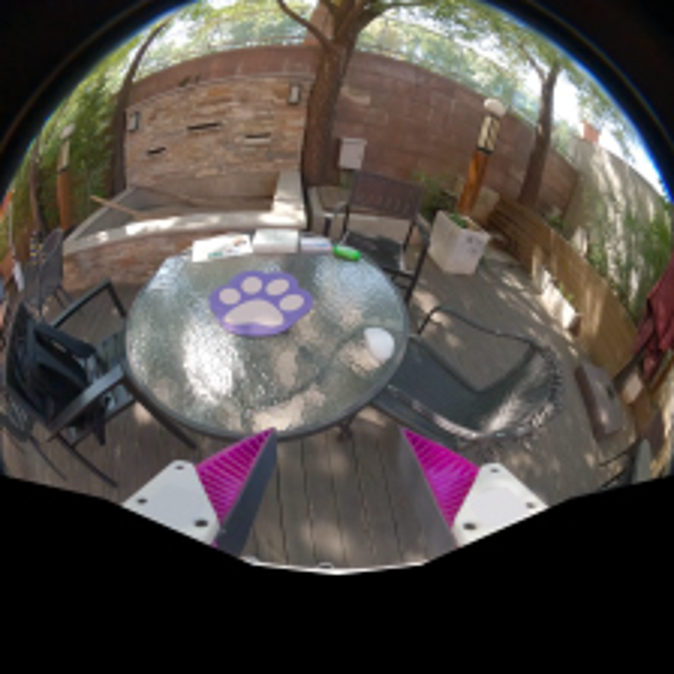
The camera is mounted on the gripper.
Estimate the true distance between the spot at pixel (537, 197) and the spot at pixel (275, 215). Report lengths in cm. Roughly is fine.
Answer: 392 cm
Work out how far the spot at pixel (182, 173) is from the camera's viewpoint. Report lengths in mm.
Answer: 2534 mm
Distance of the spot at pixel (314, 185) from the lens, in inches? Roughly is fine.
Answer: 119 in
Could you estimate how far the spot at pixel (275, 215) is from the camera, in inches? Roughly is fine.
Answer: 66 in
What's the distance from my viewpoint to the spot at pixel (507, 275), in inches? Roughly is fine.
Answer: 113 in
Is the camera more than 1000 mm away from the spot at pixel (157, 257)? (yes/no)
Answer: Yes
